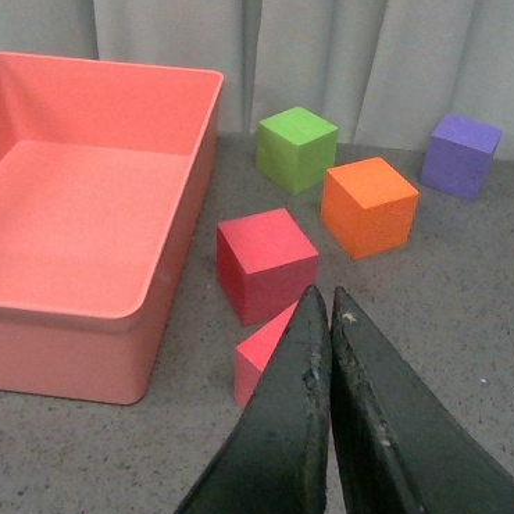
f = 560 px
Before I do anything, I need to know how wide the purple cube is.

6.1 centimeters

